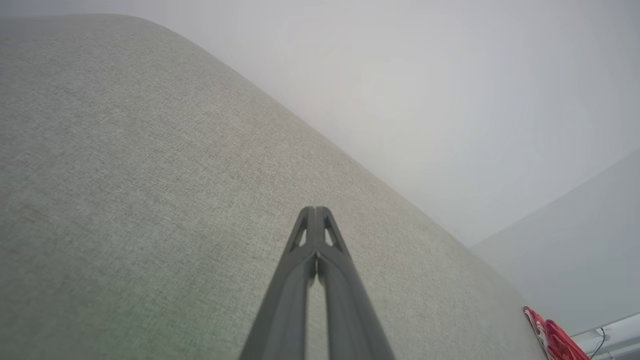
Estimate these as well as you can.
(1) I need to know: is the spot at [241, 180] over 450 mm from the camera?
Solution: no
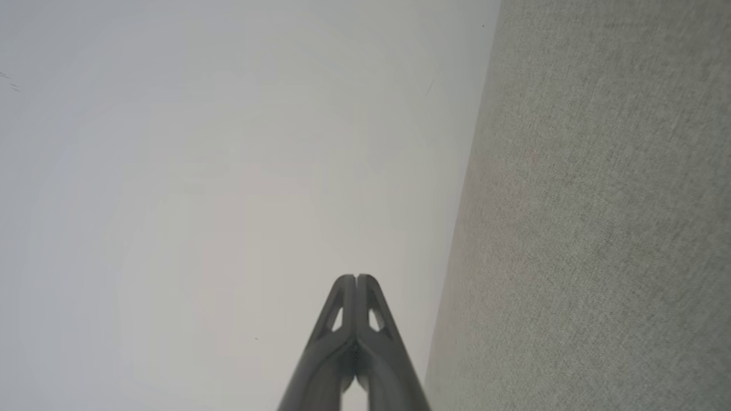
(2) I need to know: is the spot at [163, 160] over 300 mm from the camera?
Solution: yes
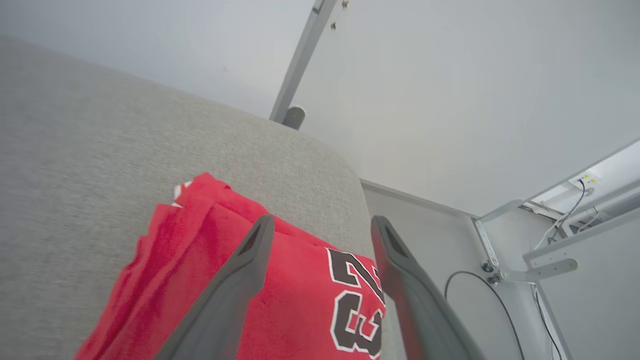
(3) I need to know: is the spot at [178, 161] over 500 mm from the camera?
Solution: no
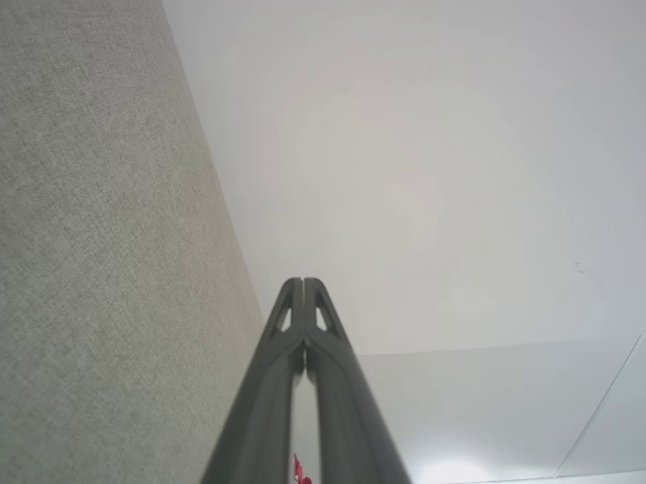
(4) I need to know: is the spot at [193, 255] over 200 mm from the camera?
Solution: yes
